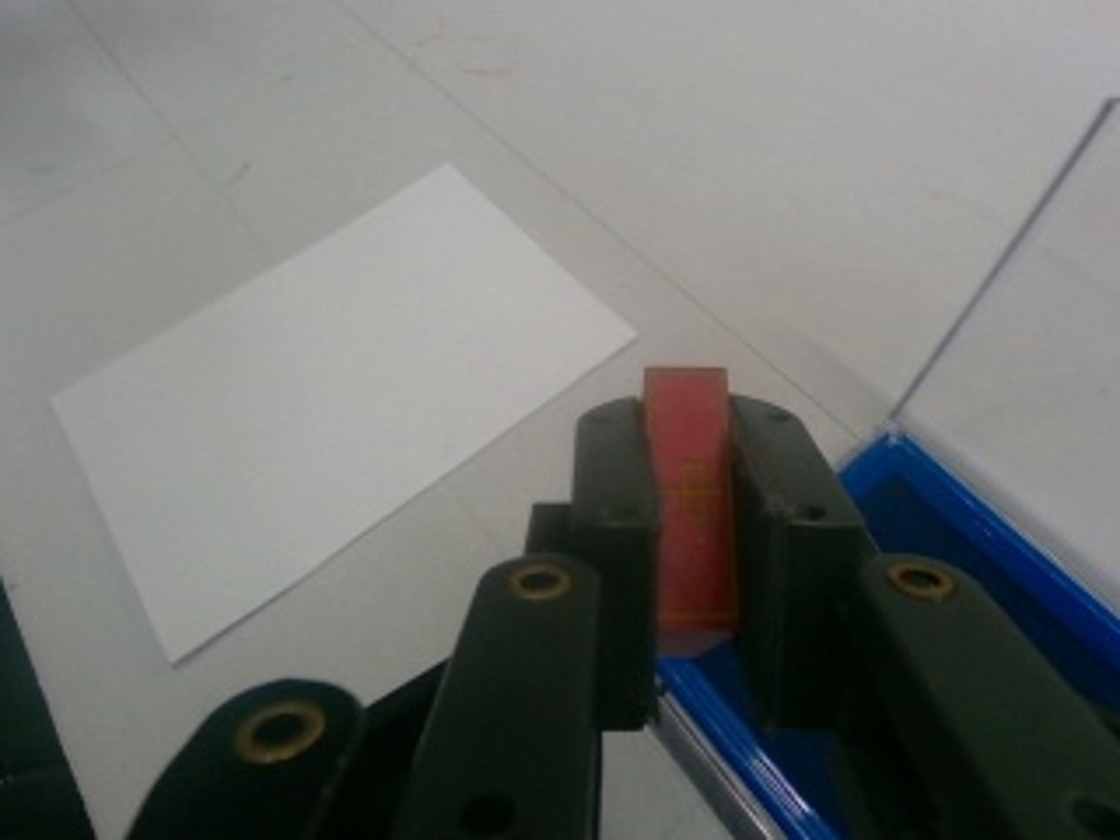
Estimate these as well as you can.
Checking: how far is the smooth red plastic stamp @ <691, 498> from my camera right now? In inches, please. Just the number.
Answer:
3.7
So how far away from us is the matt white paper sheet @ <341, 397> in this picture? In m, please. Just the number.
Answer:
0.223
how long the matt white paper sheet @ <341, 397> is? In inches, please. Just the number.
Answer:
5.9
